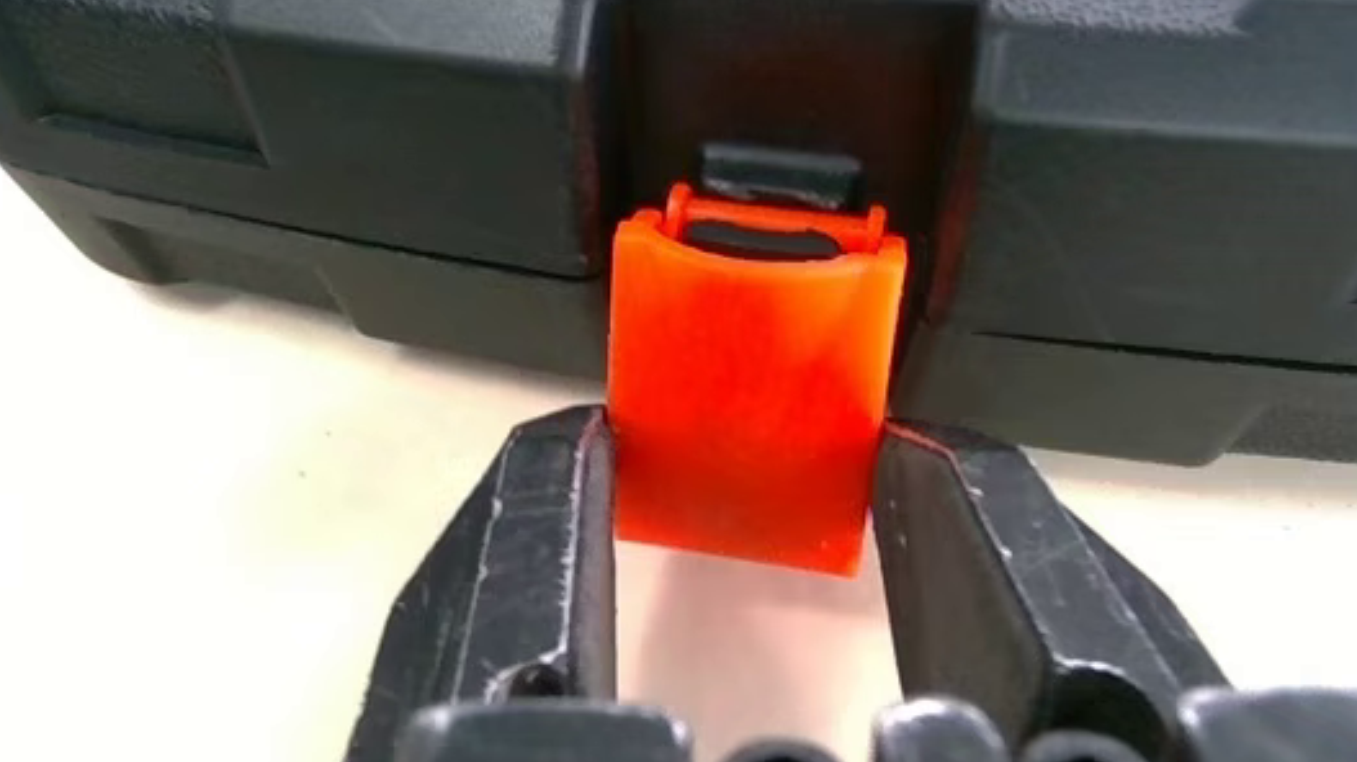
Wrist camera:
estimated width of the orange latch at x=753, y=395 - 3 cm.
